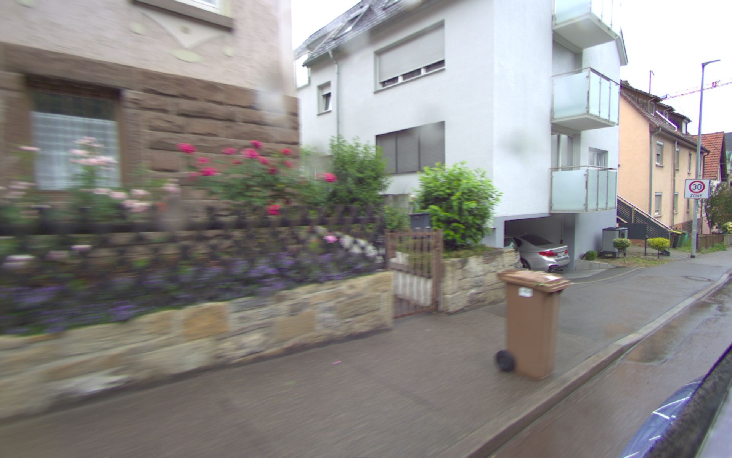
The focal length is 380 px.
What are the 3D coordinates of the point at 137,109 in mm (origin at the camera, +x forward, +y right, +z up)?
(4525, -2670, 1324)

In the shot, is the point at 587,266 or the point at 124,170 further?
the point at 587,266

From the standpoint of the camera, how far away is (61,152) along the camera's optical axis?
419 cm

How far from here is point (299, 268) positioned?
3852mm

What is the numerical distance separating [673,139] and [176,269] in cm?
2956

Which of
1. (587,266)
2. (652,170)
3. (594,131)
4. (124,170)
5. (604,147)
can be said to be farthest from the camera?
(652,170)

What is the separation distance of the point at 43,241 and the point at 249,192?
1834 mm

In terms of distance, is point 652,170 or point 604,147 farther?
point 652,170

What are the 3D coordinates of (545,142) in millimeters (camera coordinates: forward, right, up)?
(11549, 5621, 2401)

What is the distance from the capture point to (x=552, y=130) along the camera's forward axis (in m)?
11.8

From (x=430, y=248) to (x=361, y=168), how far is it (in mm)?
2942

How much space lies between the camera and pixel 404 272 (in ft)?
19.5

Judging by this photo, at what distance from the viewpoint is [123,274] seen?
11.6 feet

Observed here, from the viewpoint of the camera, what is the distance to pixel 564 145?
43.2ft

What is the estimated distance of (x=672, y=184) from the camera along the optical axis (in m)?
23.6

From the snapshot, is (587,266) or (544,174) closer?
(544,174)

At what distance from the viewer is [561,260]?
40.7 ft

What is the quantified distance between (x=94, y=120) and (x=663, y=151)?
27.8m

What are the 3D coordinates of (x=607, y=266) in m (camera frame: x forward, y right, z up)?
(12.95, 8.43, -1.39)

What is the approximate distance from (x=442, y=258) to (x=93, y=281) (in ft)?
13.4

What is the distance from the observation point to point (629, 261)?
12919 millimetres

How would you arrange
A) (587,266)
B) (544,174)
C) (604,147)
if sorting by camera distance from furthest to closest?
(604,147), (587,266), (544,174)

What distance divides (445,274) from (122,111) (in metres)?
4.59
